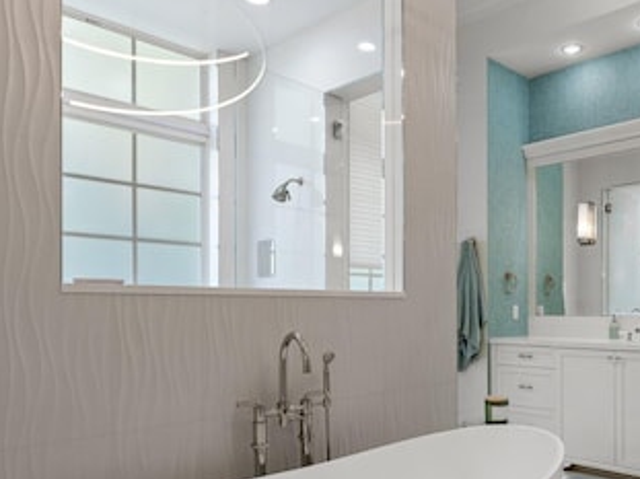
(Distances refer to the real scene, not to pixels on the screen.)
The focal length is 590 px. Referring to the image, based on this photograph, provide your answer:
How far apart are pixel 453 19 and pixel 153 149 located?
1573mm

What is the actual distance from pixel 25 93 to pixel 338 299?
1.20 metres

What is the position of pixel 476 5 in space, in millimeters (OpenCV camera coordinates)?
(1135, -1656, 4212)

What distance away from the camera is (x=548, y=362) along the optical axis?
3629 mm

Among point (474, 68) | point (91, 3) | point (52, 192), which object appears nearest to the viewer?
point (52, 192)

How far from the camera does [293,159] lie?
9.85ft

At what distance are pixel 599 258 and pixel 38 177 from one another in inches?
139

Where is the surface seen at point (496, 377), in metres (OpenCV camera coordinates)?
(1.26, 0.99, 3.95)

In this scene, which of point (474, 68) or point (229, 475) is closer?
point (229, 475)

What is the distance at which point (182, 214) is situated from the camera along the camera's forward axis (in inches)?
99.0

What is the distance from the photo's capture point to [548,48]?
409 cm

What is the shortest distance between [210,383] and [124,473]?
0.37 metres

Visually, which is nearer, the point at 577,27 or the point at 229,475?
the point at 229,475

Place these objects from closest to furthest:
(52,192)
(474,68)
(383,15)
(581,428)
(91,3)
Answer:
(52,192) < (91,3) < (383,15) < (581,428) < (474,68)

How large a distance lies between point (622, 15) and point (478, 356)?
245 centimetres

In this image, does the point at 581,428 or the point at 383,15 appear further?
the point at 581,428

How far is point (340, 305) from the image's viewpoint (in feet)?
7.99

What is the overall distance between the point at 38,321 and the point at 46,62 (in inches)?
28.5

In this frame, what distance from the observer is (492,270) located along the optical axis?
13.8 ft

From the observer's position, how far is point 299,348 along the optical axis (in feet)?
7.46

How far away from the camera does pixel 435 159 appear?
111 inches

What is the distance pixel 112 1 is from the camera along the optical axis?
251 centimetres

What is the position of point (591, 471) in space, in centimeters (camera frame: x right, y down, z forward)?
(174, 150, 338)
